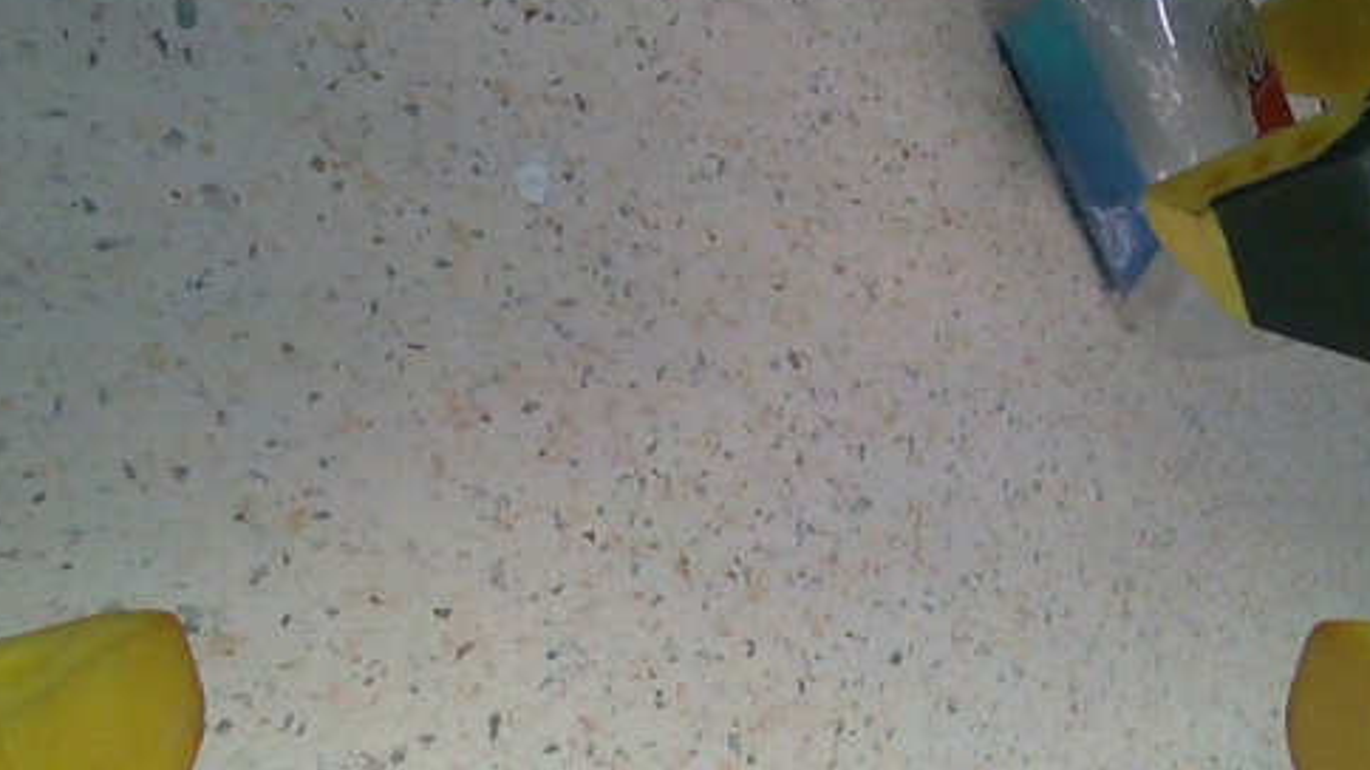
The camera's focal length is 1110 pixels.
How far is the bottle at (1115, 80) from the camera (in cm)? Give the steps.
True span ≈ 6.2 cm
Opposite edges: (1033, 114), (1256, 24)
Apparent span = √((1256 − 1033)² + (114 − 24)²) = 240 px
Depth = focal length × true span / apparent span = 1110 × 6.2 / 240 = 28.7 cm
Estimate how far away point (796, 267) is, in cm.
24.5
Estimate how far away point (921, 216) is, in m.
0.277
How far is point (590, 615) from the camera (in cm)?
19.9
